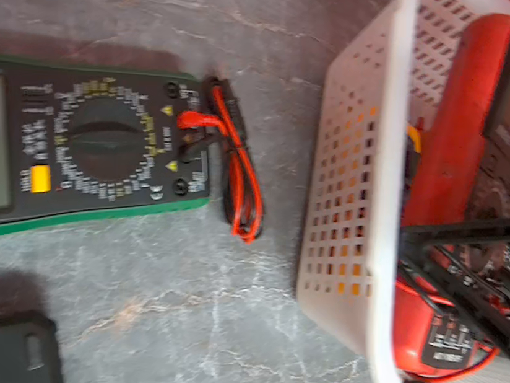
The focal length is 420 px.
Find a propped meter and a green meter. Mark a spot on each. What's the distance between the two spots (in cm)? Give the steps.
Propped meter: at (464, 133), depth ≈ 22.2 cm
Green meter: at (41, 139), depth ≈ 21.3 cm
Offset across the image ≈ 22.2 cm
Depth offset = 22.2 − 21.3 = 0.9 cm
Total distance = √(offset across the image² + depth offset²) = √(22.2² + 0.9²) = 22.2 cm
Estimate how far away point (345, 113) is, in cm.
29.6
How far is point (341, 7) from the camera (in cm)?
37.5
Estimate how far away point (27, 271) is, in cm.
22.6
